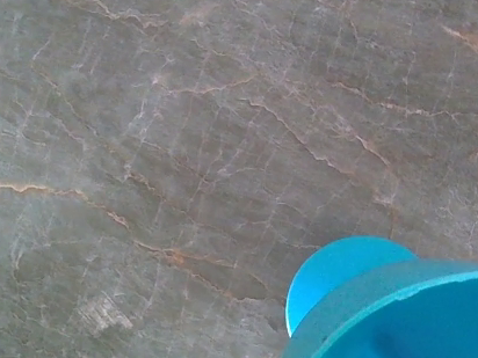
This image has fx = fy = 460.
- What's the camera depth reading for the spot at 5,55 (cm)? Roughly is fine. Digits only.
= 30
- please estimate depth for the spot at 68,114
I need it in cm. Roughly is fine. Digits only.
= 29
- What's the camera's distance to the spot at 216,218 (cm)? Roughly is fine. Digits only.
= 26
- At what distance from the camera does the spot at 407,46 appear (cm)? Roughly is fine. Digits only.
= 25
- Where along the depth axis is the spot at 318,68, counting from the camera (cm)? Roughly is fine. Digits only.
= 26
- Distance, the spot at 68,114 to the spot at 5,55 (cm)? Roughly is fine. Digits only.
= 6
